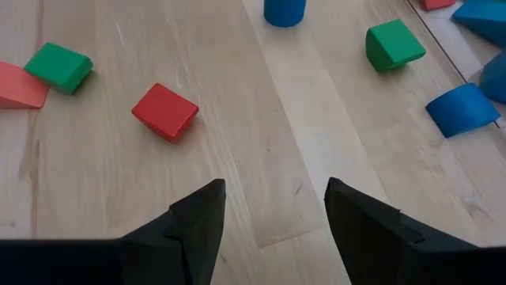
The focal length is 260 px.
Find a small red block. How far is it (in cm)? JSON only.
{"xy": [162, 110], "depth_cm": 18.1}
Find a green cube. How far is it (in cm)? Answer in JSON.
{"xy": [57, 64], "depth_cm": 19.6}
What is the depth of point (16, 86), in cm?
19.6
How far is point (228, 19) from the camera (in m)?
0.240
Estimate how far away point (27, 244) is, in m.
0.035
